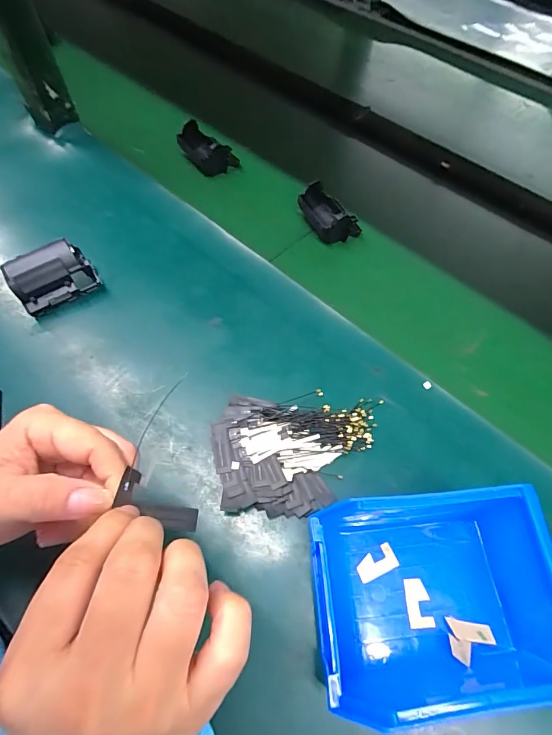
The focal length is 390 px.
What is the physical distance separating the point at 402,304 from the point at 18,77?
50.4 centimetres

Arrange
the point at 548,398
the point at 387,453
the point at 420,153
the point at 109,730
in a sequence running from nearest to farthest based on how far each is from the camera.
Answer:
1. the point at 109,730
2. the point at 387,453
3. the point at 548,398
4. the point at 420,153

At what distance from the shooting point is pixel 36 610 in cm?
14.5

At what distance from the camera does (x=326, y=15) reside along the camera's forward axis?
83.7 centimetres

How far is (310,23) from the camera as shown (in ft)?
2.84

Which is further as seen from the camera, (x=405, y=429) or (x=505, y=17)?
(x=505, y=17)

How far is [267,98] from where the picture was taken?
0.69 m

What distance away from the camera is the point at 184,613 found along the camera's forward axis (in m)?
0.14

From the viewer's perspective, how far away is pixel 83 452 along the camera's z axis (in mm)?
207

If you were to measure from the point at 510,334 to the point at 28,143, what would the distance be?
2.027 ft

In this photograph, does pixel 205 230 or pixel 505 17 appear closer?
pixel 205 230

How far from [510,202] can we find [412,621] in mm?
504

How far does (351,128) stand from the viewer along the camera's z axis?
23.08 inches

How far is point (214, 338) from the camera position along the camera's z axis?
38.1 cm

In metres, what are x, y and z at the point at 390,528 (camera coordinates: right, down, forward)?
(0.088, 0.121, 0.289)

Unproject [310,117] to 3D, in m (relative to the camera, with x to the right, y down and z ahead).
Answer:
(0.060, -0.405, 0.623)

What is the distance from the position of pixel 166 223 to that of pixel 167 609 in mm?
411

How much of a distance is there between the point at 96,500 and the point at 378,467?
213 millimetres

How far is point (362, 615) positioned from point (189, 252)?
374mm

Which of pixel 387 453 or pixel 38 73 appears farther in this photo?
pixel 38 73

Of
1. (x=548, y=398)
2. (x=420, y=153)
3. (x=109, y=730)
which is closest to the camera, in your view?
(x=109, y=730)

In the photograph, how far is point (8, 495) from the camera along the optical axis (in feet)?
0.58

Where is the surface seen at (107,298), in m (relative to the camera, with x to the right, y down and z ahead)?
(-0.169, -0.070, 0.411)
